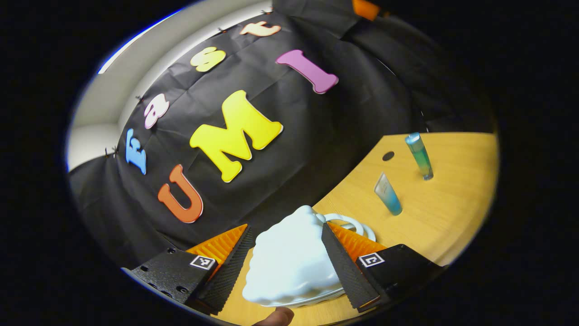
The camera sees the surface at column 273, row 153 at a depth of 53.7 centimetres.
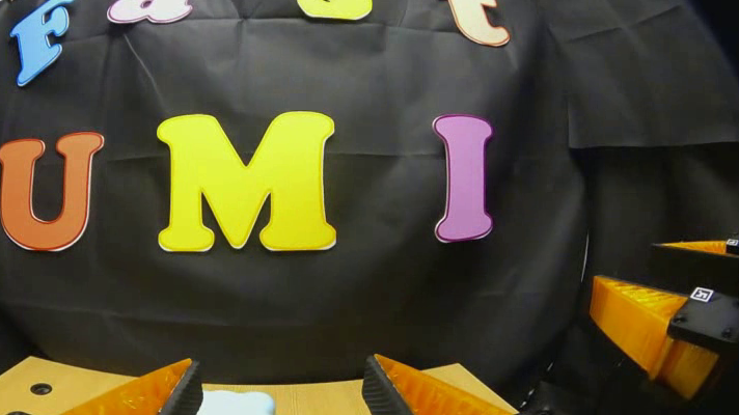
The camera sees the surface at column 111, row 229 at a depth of 47.4 centimetres.
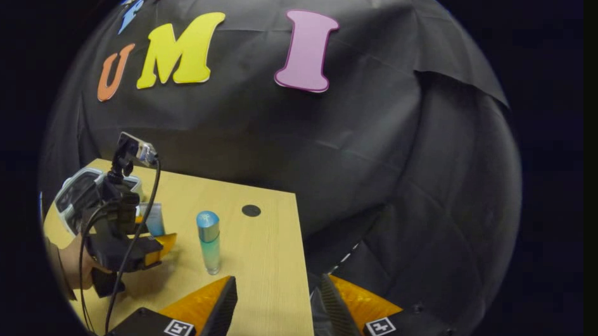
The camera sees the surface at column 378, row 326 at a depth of 6.1 centimetres.
